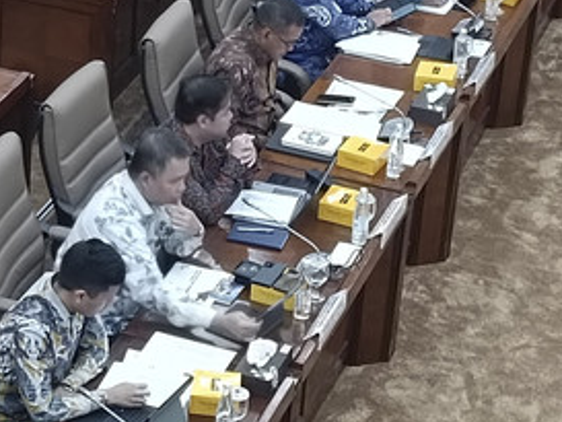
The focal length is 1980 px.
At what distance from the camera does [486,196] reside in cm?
849

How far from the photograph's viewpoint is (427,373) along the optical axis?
7271 millimetres

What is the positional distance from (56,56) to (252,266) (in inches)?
86.1

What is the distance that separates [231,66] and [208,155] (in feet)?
2.43

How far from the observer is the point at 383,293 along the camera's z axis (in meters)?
7.11

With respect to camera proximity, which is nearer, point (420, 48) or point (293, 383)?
point (293, 383)

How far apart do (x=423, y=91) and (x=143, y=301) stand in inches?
76.1

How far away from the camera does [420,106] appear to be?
24.4 ft

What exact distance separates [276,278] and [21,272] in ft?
3.02

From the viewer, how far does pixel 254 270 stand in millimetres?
6257

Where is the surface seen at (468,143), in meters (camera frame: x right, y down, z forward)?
(0.81, -0.30, 8.67)

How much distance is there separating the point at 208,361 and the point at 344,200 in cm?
103

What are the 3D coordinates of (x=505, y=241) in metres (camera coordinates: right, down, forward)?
(0.91, 0.12, 8.16)

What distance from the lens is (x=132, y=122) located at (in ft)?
28.7

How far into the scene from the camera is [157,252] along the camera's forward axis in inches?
250

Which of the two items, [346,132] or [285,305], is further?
[346,132]

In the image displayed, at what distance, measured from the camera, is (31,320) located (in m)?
5.56

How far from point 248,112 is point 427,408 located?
1.34 m

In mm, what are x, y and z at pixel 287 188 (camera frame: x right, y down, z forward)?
(21, -77, 6782)

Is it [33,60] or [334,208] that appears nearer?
[334,208]

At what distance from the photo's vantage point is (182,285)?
6.16 meters
